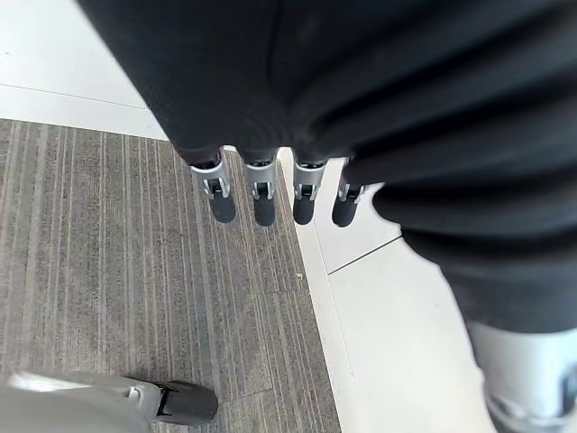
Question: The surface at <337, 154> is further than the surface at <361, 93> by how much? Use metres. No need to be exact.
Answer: 0.02 m

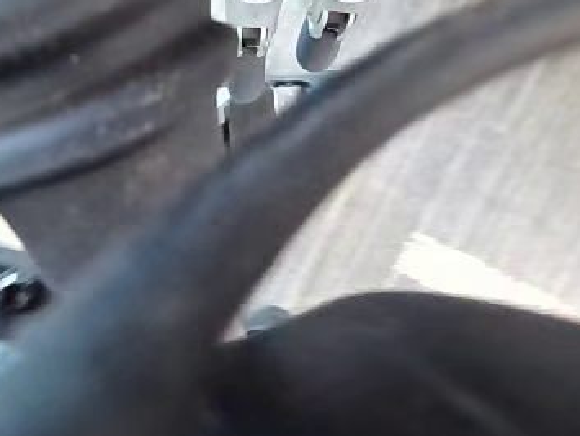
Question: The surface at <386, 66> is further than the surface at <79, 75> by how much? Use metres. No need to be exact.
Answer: 0.04 m

